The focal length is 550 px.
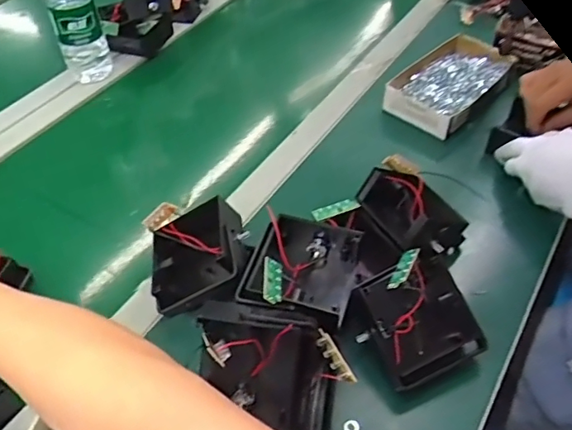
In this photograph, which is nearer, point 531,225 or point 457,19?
point 531,225

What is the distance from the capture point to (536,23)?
0.84m

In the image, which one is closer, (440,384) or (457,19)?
(440,384)

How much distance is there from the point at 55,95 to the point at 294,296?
0.53m

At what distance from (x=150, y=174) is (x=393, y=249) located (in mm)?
362

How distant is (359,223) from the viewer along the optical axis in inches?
22.45

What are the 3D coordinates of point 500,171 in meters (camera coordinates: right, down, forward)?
(0.243, -0.049, 0.627)

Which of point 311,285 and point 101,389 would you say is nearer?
point 101,389

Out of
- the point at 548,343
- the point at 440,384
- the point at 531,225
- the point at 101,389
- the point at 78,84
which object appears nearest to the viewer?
the point at 101,389

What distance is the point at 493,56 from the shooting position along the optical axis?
745mm

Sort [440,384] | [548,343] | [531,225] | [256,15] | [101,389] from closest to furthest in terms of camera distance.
[101,389], [440,384], [531,225], [548,343], [256,15]

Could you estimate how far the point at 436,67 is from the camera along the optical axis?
756 mm

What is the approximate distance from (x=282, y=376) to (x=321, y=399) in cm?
5.0

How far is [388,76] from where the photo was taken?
74.3cm

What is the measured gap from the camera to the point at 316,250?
51.2 cm

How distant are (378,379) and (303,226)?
15.1 cm

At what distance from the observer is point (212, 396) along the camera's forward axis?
1.041 ft

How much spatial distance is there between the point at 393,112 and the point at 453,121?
8.2cm

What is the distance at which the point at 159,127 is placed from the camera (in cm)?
76.8

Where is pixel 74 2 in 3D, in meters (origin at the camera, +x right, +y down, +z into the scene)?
(-0.285, -0.287, 0.746)

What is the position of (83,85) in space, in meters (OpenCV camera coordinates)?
(-0.299, -0.191, 0.815)

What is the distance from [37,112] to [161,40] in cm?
22.3

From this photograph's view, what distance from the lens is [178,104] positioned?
79.9 centimetres
